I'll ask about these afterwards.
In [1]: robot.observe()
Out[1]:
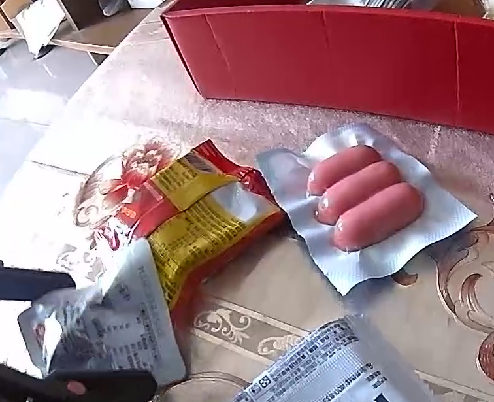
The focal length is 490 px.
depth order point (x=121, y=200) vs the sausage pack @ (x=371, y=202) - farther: Point (x=121, y=200).
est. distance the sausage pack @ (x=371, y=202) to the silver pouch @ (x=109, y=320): 12.7 cm.
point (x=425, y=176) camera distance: 21.4 cm.
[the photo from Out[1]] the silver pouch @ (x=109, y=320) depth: 20.8 cm.
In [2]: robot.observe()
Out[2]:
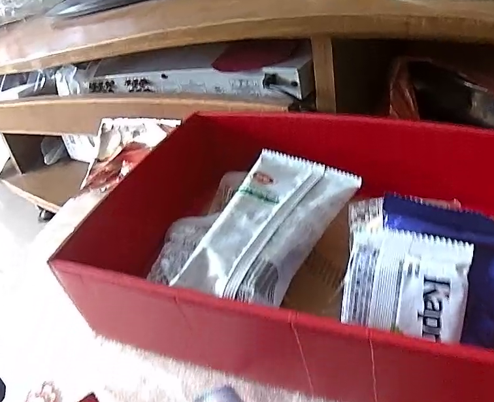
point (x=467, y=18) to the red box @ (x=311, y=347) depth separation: 11.0 cm.
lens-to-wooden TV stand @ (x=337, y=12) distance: 36.7 cm.
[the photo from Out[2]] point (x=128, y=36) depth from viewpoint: 46.0 cm.
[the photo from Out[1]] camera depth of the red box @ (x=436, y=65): 21.0 cm.
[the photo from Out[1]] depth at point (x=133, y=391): 18.4 cm.
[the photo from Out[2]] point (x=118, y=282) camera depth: 25.1 cm.
